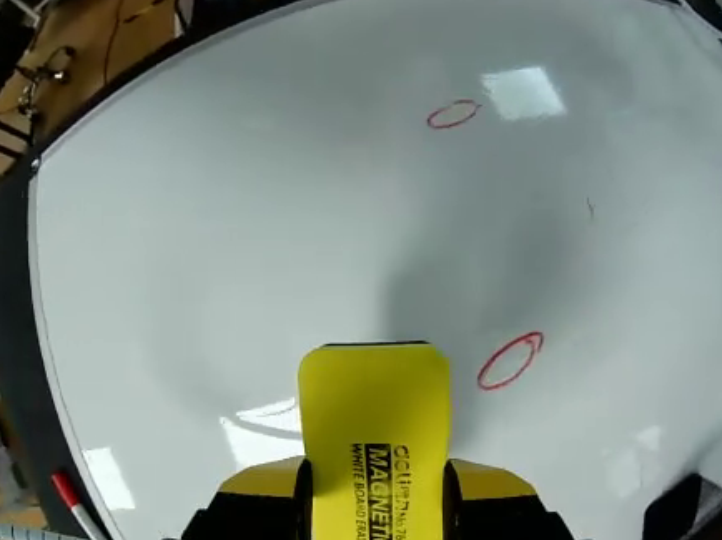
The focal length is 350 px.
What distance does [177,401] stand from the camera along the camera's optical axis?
20.0 cm

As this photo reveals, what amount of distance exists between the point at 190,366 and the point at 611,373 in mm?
279

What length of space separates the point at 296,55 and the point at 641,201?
276 mm

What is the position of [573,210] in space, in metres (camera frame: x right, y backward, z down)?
(0.137, -0.198, -0.043)

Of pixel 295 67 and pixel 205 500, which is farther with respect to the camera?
pixel 295 67

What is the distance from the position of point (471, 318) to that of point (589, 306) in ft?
0.272

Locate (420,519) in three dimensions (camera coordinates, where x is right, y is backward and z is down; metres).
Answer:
(0.019, -0.093, 0.082)

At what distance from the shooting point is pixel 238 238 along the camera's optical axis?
0.210m

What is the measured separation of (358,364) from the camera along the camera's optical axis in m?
0.105

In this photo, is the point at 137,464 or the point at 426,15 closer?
the point at 137,464

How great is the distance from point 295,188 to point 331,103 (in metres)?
0.065

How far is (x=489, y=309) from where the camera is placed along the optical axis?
19.4 cm

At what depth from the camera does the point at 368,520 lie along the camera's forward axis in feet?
0.310

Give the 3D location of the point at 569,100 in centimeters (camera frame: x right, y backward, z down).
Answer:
(15.3, -20.8, -13.3)

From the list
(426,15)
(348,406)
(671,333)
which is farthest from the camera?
(426,15)

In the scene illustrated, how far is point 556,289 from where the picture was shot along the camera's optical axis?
0.193 metres

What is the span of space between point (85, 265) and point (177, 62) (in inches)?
7.30

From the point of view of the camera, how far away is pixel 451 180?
205 mm

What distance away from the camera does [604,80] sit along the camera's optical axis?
0.209 metres

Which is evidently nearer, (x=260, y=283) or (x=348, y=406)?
(x=348, y=406)

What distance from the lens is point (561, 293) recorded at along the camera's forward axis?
0.631 feet

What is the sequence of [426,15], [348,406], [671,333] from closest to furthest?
[348,406], [671,333], [426,15]

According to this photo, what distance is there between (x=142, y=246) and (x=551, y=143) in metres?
0.292
